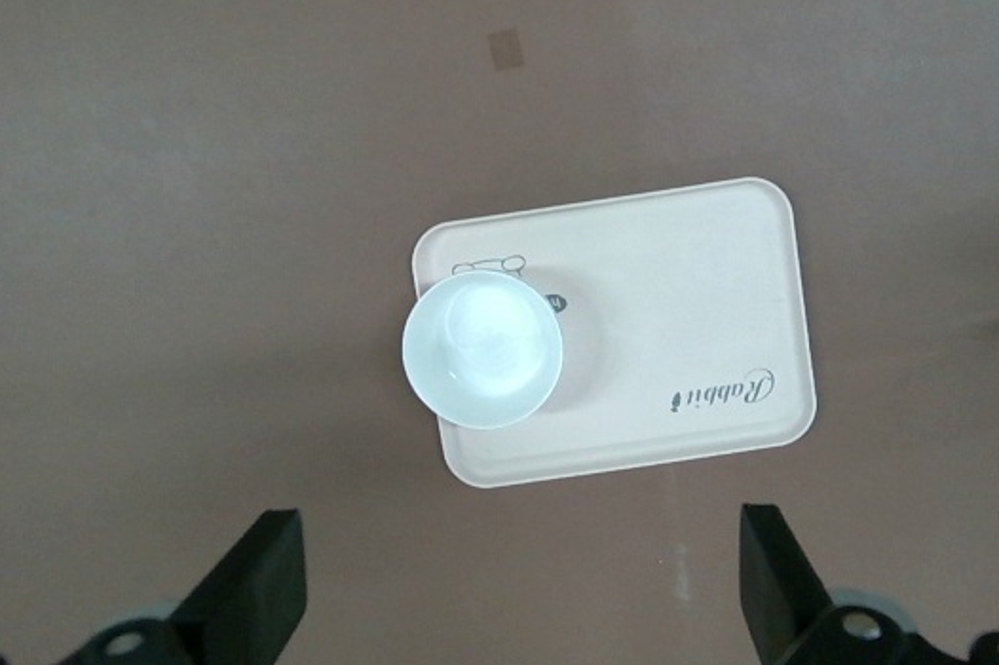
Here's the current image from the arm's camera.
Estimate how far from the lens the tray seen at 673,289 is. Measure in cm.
59.6 centimeters, roughly.
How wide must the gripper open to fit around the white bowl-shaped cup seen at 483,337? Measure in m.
About 0.118 meters across.
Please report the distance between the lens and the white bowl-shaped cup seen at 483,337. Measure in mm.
Looks like 584 millimeters.
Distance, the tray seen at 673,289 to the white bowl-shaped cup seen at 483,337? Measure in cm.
Straight line: 15.7 centimeters.
